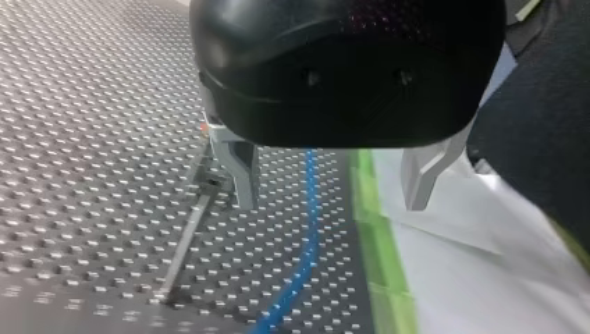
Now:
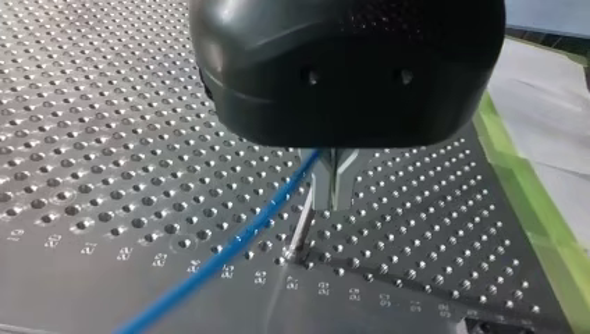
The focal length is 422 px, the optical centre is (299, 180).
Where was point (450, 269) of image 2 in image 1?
[297, 311]
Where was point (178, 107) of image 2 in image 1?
[85, 155]
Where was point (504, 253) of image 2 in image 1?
[347, 299]
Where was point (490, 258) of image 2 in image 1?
[331, 302]
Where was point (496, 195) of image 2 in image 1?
[353, 248]
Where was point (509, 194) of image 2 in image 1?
[365, 248]
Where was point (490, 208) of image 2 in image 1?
[346, 259]
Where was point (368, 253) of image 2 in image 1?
[231, 297]
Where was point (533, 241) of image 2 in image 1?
[372, 290]
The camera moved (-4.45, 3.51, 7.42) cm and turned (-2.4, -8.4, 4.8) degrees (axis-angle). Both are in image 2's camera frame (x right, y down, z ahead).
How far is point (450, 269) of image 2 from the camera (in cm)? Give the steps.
In image 1: (297, 311)
Lens distortion: small
Without the rotation = (297, 311) rotated by (2.4, 8.4, -4.8) degrees = (369, 290)
Shift in x = 369 - 450 = -81 px
Pixels from centre = 369 - 299 = 70 px
Depth = (focal length * move right - pixels from centre * move ahead) / shift = (422 * (-4.45) - 70 * 7.42) / (-81) = (-1877.9 - 519.4) / (-81) = -2397.3 / (-81) = 29.6 cm
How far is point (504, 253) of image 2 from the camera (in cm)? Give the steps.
In image 1: (347, 299)
Lens distortion: small
Without the rotation = (347, 299) rotated by (2.4, 8.4, -4.8) degrees = (420, 276)
Shift in x = 420 - 504 = -84 px
Pixels from centre = 420 - 299 = 121 px
Depth = (focal length * move right - pixels from centre * move ahead) / shift = (422 * (-4.45) - 121 * 7.42) / (-84) = (-1877.9 - 897.82) / (-84) = -2775.72 / (-84) = 33.0 cm
